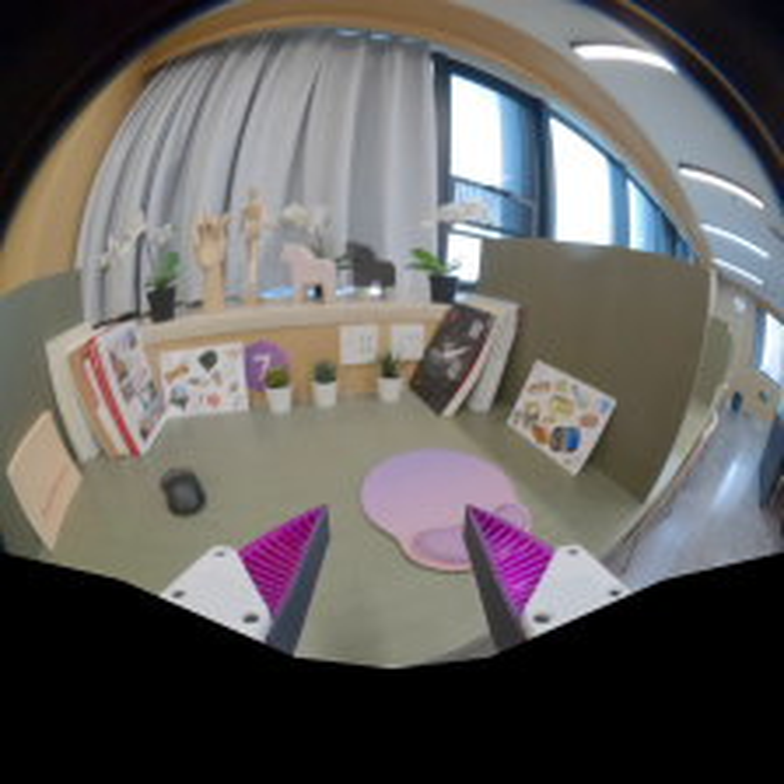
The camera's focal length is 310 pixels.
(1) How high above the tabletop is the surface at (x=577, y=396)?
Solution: Its height is 116 mm.
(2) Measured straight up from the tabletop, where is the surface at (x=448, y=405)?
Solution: Its height is 25 mm.
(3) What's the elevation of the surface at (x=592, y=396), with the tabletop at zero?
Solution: Its height is 129 mm.
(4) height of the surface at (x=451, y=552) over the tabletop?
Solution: Its height is 16 mm.
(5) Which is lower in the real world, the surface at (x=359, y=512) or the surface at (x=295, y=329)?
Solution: It's the surface at (x=359, y=512).
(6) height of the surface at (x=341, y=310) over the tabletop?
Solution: It's 203 mm up.
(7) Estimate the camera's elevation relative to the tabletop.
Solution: It's 307 mm up.
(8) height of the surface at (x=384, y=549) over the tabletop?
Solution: It's 0 mm up.
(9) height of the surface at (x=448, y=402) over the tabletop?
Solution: It's 32 mm up.
